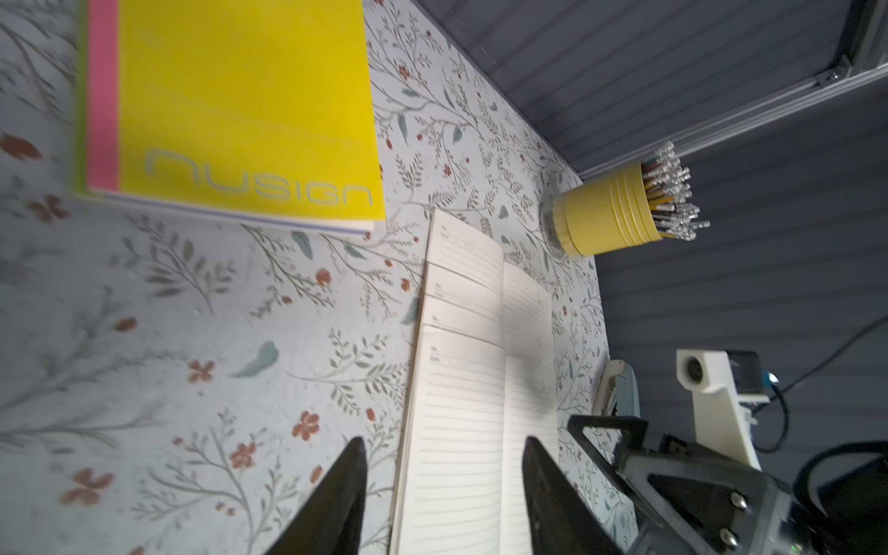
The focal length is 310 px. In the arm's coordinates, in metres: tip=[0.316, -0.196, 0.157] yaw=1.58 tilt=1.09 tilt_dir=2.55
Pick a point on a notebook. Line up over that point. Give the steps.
Notebook: pixel (226, 102)
Where the gripper would land: (269, 428)
Offset right in the picture ≈ -0.063 m
Offset up in the picture ≈ 0.164 m
Picture right, in the arm's axes = (cos(yaw), sin(yaw)) = (cos(1.58), sin(1.58)) = (-0.009, 1.000)
Picture up, in the arm's axes = (-sin(yaw), cos(yaw)) = (-1.000, -0.009)
Move = offset right × picture right + offset up × picture up = -0.063 × (-0.009, 1.000) + 0.164 × (-1.000, -0.009) = (-0.163, -0.064) m
Goal = tip + move = (0.316, -0.196) + (-0.163, -0.064) = (0.153, -0.260) m
Distance to move = √((-0.163)² + (-0.064)²) = 0.175 m
Lined up to begin with (within 0.02 m)? 0.175 ≥ 0.02, so no
